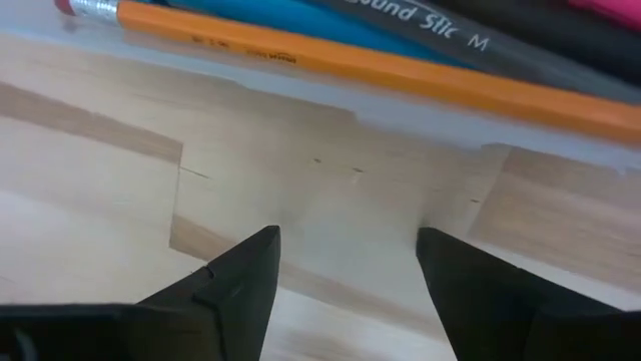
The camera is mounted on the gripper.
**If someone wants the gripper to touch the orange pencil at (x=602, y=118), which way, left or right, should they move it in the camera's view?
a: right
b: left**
a

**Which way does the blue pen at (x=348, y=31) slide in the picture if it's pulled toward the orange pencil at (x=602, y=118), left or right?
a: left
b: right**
b

